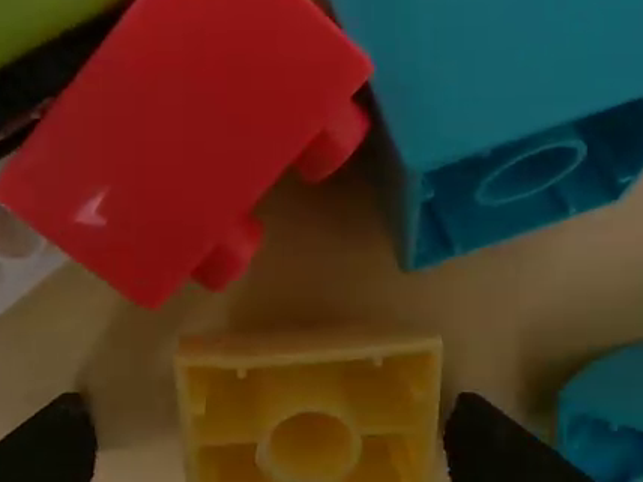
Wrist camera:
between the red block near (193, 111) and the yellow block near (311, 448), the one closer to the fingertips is the yellow block.
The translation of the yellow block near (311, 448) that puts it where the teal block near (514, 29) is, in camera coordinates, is 1 in to the right, 2 in up and 1 in back.
